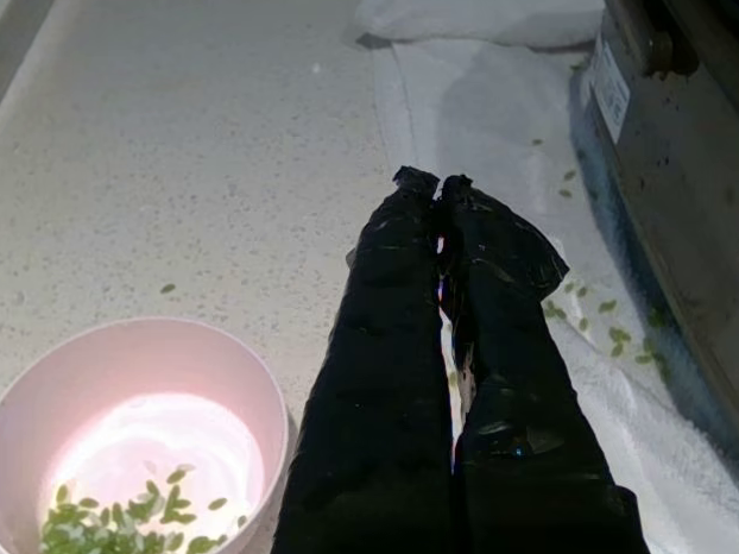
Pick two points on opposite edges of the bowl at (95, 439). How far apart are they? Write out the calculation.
Physical size ≈ 11.6 cm
Opposite edges: (2, 398), (262, 514)
Apparent size = √((262 - 2)² + (514 - 398)²) = 285 px
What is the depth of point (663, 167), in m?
0.332
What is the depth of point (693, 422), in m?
0.350
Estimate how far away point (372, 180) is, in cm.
46.5
